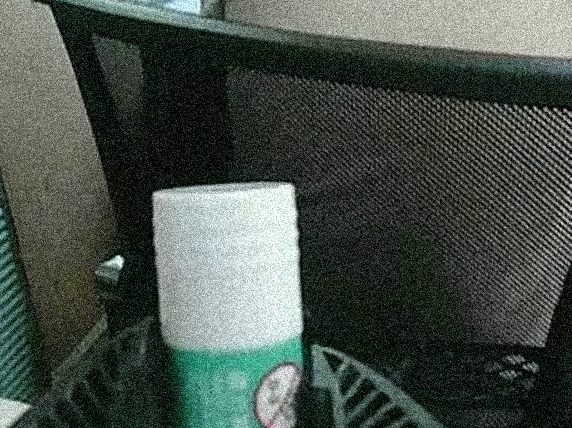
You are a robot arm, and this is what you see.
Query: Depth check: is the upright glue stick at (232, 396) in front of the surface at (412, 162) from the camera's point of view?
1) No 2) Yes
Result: 2
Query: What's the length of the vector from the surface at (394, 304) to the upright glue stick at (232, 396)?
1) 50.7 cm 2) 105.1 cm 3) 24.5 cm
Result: 1
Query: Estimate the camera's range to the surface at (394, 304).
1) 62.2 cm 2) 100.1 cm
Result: 1
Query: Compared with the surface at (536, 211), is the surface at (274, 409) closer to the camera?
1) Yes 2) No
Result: 1
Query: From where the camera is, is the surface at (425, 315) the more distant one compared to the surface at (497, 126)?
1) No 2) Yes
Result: 2
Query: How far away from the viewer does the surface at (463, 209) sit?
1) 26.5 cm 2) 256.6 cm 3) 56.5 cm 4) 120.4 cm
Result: 3
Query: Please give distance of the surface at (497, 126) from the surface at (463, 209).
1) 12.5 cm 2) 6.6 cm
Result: 2
